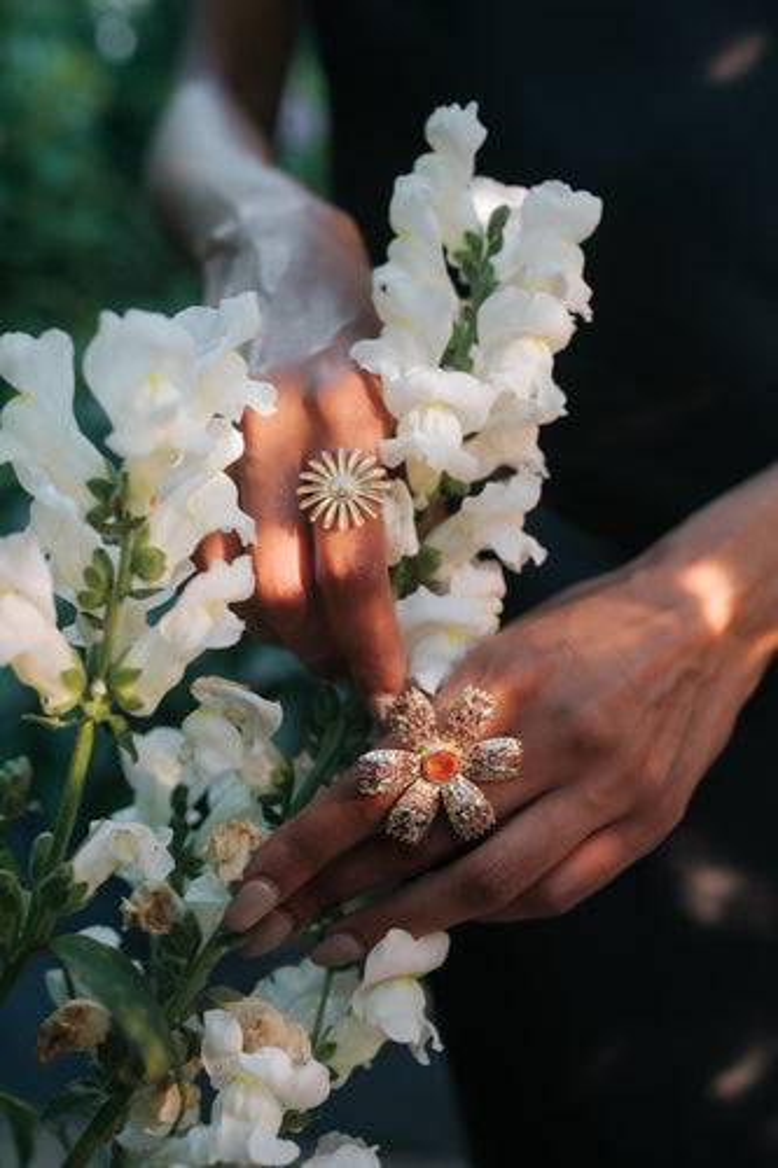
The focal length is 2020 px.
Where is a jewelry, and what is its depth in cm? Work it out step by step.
Location: (440, 765)
Endpoints: (386, 832), (496, 699)
Size in pixels = sqrt((496 - 386)^2 + (832 - 699)^2) = 173 px
Real size ≈ 5.1 cm
Distance = focal length * real size / size in pixels = 2020 * 5.1 / 173 = 59.5 cm
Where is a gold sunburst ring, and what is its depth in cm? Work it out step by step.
Location: (342, 489)
Endpoints: (300, 496), (386, 480)
Size in pixels = sqrt((386 - 300)^2 + (496 - 480)^2) = 87 px
Real size ≈ 2.6 cm
Distance = focal length * real size / size in pixels = 2020 * 2.6 / 87 = 60.4 cm
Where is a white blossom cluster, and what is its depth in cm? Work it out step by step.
Location: (470, 379)
Endpoints: (433, 687), (475, 108)
Size in pixels = sqrt((475 - 433)^2 + (687 - 108)^2) = 581 px
Real size ≈ 17.5 cm
Distance = focal length * real size / size in pixels = 2020 * 17.5 / 581 = 60.8 cm
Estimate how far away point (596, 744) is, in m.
0.622
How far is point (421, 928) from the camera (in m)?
0.604
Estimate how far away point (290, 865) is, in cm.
58.9
